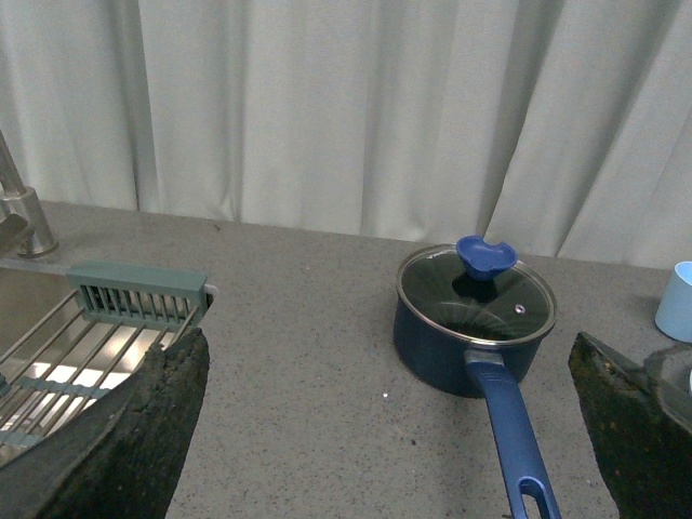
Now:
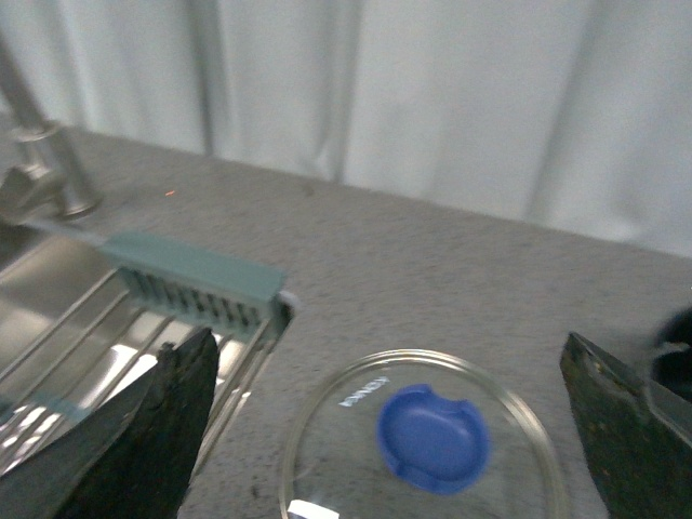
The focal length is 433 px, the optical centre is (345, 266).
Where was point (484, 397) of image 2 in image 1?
[333, 321]
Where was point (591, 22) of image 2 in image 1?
[370, 119]
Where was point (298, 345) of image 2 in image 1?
[221, 310]
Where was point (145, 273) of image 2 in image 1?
[100, 287]
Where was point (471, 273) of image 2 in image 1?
[327, 264]
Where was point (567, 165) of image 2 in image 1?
[377, 198]
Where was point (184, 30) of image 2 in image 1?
[121, 125]
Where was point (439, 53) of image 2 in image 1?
[292, 136]
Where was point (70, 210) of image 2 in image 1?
[35, 250]
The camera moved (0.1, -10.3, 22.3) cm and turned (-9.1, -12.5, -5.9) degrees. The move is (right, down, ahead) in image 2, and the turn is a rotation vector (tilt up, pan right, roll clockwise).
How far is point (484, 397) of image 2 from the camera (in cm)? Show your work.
Match in image 1: (333, 321)
Lens distortion: small
With the camera's turn undone = (333, 321) rotated by (9.1, 12.5, 5.9) degrees = (426, 256)
Shift in y = 256 - 397 = -141 px
Pixels from centre = 256 - 266 = -10 px
Depth = (focal length * move down - pixels from centre * move ahead) / shift = (433 * (-10.3) - (-10) * 22.3) / (-141) = (-4459.9 - (-223)) / (-141) = -4236.9 / (-141) = 30.0 cm
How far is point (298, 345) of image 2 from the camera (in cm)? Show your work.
Match in image 1: (221, 310)
Lens distortion: small
With the camera's turn undone = (221, 310) rotated by (9.1, 12.5, 5.9) degrees = (319, 233)
Shift in y = 233 - 345 = -112 px
Pixels from centre = 233 - 266 = -33 px
Depth = (focal length * move down - pixels from centre * move ahead) / shift = (433 * (-10.3) - (-33) * 22.3) / (-112) = (-4459.9 - (-735.9)) / (-112) = -3724 / (-112) = 33.2 cm
